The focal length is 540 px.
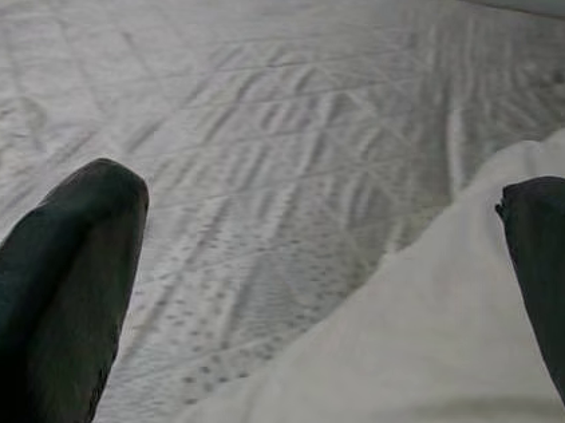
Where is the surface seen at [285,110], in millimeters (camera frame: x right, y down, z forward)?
(5, -153, 823)

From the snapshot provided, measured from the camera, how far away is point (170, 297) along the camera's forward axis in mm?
547

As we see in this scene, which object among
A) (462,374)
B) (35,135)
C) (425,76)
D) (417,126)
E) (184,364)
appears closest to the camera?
(462,374)

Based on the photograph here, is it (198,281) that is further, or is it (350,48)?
(350,48)

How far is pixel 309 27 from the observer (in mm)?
1057

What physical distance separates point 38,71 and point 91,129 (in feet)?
0.611

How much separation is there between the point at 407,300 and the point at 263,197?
11.83 inches

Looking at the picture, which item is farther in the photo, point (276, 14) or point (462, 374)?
point (276, 14)

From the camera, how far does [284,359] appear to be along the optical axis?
395mm

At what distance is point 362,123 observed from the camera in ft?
2.686

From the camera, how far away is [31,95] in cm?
78.3

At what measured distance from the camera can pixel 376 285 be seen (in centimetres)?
44.5

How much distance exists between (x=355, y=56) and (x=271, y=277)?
552 mm

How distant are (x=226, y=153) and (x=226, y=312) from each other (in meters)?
0.256

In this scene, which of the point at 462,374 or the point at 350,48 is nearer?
the point at 462,374

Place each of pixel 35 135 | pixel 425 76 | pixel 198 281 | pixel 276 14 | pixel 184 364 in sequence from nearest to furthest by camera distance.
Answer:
1. pixel 184 364
2. pixel 198 281
3. pixel 35 135
4. pixel 425 76
5. pixel 276 14

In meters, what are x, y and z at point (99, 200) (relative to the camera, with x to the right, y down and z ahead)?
(-0.026, -0.002, 0.079)

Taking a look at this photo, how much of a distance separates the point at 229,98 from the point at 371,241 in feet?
1.106

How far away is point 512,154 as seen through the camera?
619 millimetres

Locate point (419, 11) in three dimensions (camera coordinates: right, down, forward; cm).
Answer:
(30.3, -44.1, 117.4)

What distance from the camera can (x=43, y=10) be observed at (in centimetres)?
100.0

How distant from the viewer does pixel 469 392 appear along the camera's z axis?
330 mm

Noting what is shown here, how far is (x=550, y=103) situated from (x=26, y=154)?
829 millimetres
